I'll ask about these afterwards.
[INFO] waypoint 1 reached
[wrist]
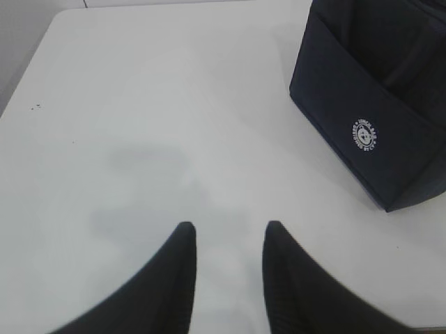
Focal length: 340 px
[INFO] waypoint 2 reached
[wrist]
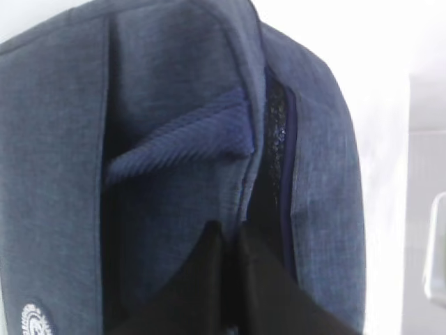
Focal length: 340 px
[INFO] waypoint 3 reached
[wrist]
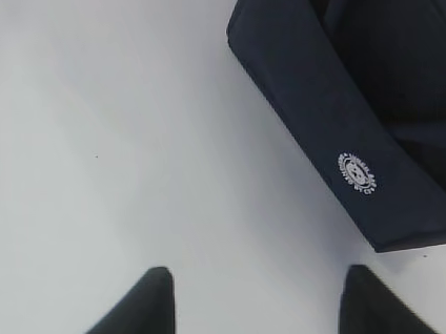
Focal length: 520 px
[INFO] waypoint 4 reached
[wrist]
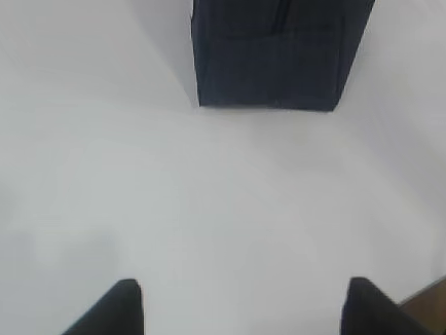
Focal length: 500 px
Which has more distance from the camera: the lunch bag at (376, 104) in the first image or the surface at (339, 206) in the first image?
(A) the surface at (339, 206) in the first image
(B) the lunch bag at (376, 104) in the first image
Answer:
(A)
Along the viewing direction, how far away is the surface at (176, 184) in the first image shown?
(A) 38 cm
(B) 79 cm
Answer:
(A)
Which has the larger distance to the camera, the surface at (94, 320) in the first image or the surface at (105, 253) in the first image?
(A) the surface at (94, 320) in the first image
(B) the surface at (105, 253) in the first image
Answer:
(B)
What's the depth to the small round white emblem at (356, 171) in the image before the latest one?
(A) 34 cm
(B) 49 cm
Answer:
(A)
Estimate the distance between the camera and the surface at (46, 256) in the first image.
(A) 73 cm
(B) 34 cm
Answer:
(B)
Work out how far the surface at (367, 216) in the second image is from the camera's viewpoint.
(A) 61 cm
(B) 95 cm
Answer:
(A)
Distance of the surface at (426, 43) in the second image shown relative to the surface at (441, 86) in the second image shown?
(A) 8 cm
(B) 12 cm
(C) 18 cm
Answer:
(C)
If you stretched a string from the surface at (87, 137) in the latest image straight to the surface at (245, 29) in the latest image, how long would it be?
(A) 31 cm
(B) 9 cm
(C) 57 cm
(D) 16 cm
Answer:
(D)
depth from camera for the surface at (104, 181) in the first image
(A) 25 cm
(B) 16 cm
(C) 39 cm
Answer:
(C)
